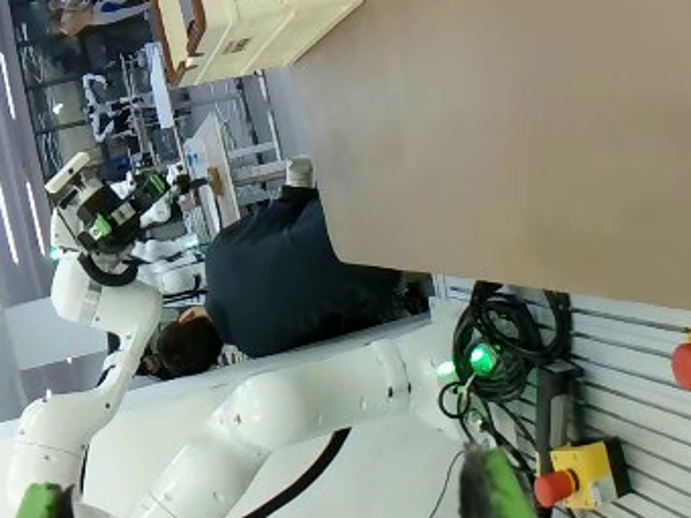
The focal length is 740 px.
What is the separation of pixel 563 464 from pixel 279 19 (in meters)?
0.634

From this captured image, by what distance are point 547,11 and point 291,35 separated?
505mm

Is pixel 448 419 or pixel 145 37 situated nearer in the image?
pixel 448 419

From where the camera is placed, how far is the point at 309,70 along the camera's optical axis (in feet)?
3.702

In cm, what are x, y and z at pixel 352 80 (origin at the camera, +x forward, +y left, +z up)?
(95.5, -1.2, 23.8)

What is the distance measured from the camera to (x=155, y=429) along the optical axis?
1.737 metres

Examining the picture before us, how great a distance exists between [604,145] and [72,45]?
20.236 ft

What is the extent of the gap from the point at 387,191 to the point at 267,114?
13.400 ft

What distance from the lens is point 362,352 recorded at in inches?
41.94

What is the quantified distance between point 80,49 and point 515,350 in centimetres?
586.1

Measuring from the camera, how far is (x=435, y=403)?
1.042 m

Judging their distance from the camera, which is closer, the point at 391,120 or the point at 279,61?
the point at 391,120

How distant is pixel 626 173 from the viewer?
49.9cm

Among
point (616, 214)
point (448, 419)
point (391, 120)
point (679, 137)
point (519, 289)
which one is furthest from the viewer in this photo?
point (448, 419)

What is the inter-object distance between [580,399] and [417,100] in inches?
16.51

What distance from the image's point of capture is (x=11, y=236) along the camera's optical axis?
5.790 m

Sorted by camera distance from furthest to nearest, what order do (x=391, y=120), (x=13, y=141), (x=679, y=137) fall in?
(x=13, y=141) > (x=391, y=120) > (x=679, y=137)

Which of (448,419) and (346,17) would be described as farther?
(448,419)

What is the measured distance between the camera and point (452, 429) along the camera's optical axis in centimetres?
106.0

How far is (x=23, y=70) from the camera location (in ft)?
18.939

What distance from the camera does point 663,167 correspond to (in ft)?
1.515

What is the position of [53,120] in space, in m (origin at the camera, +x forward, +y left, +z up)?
(5.830, 2.477, 1.204)

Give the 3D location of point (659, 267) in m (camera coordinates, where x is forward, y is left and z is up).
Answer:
(0.490, -0.225, -0.005)
